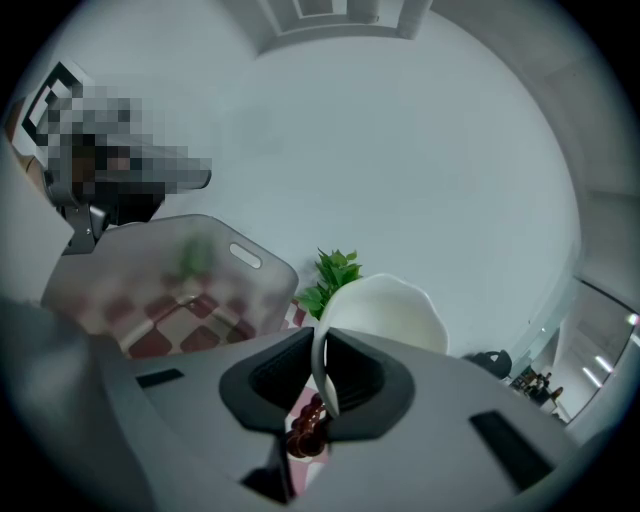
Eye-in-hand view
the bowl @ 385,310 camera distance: 0.112 metres.
